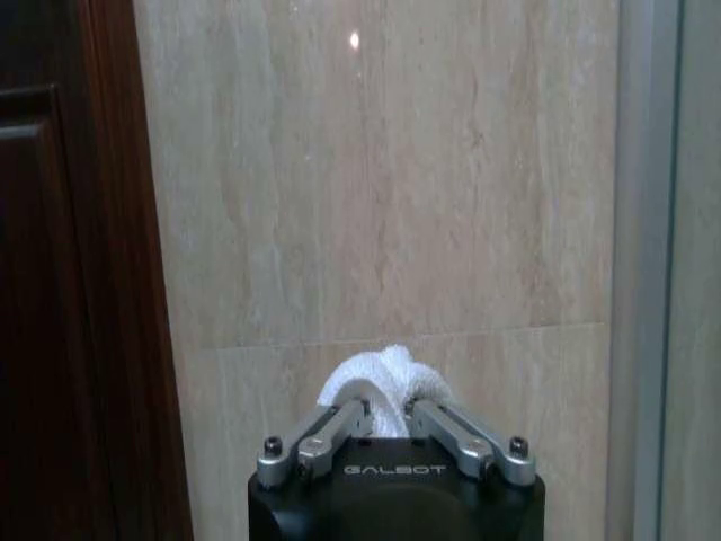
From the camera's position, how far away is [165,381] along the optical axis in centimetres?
41.3

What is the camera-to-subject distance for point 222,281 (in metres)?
0.412

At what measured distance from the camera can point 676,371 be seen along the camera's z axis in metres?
0.385

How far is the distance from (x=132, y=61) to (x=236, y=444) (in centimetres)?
33.6

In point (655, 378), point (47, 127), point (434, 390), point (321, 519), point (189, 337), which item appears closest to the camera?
point (321, 519)

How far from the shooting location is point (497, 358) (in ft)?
1.324

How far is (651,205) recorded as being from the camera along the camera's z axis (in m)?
0.343

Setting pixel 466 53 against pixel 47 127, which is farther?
pixel 47 127

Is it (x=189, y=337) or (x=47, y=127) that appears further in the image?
(x=47, y=127)

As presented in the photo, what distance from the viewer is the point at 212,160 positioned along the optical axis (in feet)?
1.310

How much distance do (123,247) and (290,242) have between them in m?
0.185

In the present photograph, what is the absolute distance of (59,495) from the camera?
573mm

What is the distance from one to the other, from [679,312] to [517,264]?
168mm

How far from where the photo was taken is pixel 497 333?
1.315 ft

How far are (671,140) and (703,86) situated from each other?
0.054 metres

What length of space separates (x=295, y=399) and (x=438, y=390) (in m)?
0.272

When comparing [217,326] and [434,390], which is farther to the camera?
[217,326]

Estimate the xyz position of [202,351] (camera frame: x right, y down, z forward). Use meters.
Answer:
(-0.190, 0.065, 0.422)

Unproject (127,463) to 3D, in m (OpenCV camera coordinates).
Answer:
(-0.365, 0.217, 0.555)

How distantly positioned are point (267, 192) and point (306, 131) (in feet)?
0.215

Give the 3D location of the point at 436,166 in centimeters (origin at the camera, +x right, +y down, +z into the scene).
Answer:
(7.6, -8.7, 38.7)

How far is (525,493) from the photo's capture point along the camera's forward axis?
0.120 metres

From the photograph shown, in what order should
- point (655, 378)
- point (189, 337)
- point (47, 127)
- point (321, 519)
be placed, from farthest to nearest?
point (47, 127) → point (189, 337) → point (655, 378) → point (321, 519)
